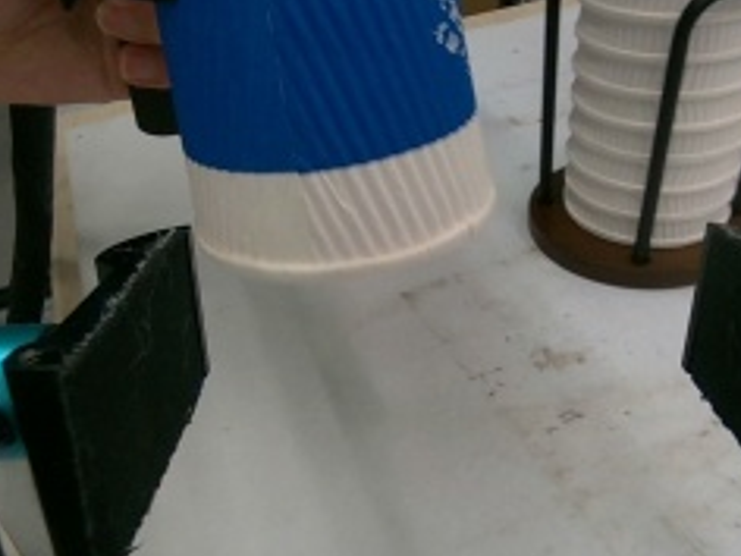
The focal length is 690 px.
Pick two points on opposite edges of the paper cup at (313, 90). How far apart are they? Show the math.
Actual size ≈ 6.1 cm
Opposite edges: (179, 113), (467, 65)
Apparent size = √((467 - 179)² + (113 - 65)²) = 292 px
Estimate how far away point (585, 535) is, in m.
0.214
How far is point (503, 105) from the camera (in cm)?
47.3
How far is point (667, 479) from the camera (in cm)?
22.8
